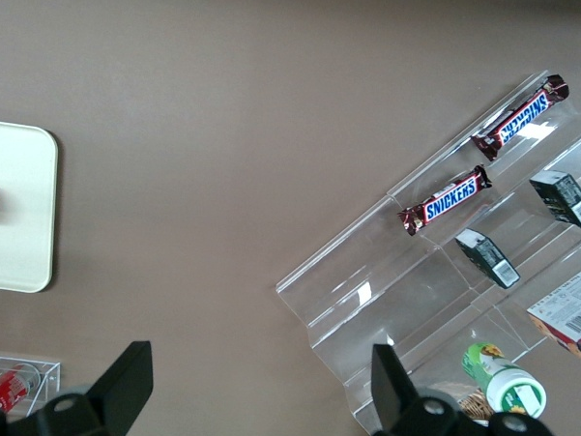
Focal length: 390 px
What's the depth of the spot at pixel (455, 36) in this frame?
0.563 m
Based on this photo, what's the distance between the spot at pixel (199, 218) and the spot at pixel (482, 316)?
0.468 m
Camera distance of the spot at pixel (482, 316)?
0.598 m
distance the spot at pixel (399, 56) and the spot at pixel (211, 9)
0.286 m
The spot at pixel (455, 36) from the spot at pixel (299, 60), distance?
0.233 m
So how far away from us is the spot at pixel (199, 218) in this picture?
0.607 m
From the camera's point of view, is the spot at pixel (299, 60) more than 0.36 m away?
yes
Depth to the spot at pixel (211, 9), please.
0.561 m
